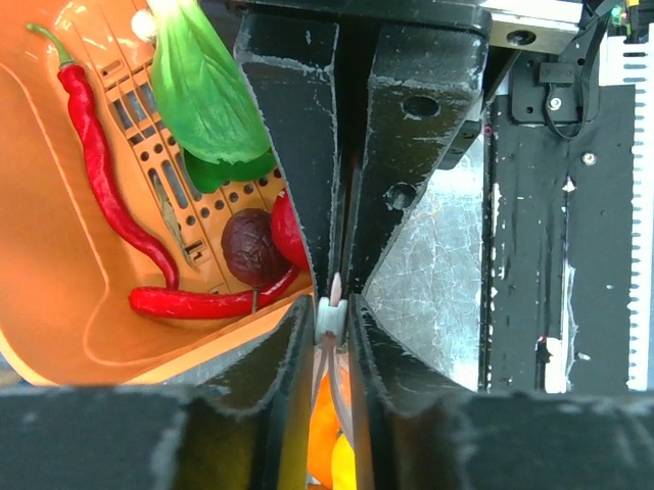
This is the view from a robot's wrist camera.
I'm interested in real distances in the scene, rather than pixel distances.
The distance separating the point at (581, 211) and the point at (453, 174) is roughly 11.2 cm.
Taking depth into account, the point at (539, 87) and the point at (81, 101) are 40.9 cm apart.
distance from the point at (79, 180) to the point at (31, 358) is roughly 18.6 cm
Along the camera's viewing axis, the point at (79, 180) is 40.5 cm out.
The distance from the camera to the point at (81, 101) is 41.1 cm.
